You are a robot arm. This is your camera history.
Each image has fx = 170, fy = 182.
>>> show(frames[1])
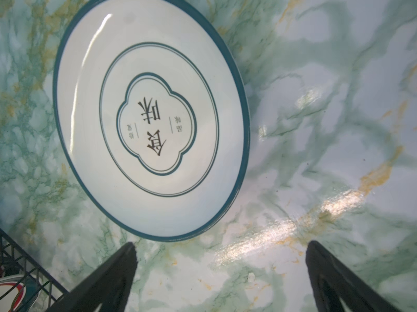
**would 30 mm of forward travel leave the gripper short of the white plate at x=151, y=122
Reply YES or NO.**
YES

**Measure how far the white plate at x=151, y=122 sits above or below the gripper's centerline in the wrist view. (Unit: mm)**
up by 43 mm

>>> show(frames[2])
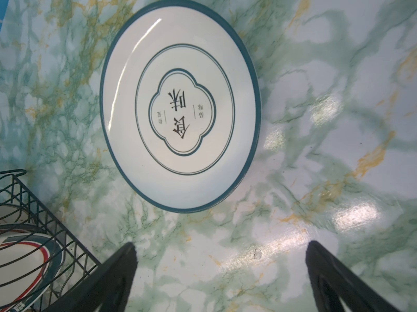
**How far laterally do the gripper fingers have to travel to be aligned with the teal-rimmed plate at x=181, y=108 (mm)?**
left by 37 mm

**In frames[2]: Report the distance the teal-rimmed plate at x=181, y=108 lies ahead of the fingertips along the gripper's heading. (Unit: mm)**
113 mm

